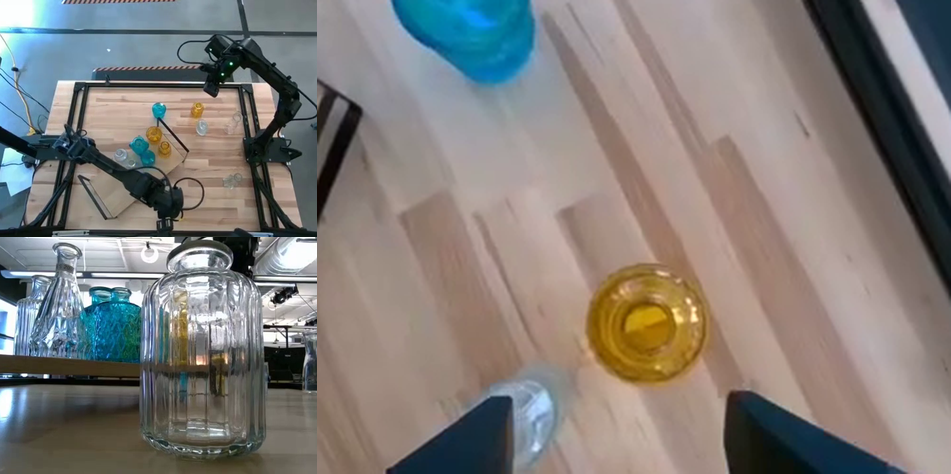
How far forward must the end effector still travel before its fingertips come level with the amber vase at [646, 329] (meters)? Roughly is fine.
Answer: Around 0.17 m
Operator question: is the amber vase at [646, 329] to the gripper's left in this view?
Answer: No
